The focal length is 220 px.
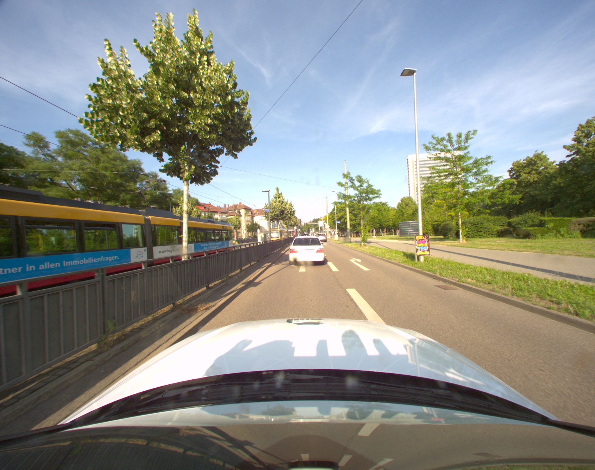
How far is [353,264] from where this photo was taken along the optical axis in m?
11.1

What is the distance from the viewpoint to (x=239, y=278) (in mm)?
7432

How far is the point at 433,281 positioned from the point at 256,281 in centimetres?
570

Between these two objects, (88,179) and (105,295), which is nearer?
(105,295)

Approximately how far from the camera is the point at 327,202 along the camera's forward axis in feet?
201

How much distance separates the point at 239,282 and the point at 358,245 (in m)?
17.7

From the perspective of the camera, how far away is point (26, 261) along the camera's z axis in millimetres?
6883

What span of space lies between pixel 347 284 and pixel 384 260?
609 cm

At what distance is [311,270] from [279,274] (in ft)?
5.40

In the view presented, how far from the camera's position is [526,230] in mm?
18725

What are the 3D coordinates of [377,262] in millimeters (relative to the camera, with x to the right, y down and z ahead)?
(4000, 1484, 11680)

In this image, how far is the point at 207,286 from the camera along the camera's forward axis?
5.54 metres

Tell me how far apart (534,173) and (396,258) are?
49.1 metres

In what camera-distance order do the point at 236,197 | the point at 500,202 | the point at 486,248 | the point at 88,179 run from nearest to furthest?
the point at 486,248 → the point at 500,202 → the point at 88,179 → the point at 236,197

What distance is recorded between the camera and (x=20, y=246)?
6.76m

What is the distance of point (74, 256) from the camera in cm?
828

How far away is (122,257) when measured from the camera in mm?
10403

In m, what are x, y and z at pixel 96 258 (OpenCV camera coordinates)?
(-8.42, 1.03, 9.16)

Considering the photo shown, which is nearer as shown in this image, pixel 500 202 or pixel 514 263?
pixel 514 263

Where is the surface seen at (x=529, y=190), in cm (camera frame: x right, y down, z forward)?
(3845, -715, 3749)

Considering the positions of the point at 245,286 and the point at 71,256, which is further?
the point at 71,256

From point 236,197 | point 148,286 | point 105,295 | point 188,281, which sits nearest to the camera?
point 105,295

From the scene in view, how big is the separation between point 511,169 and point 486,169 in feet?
153
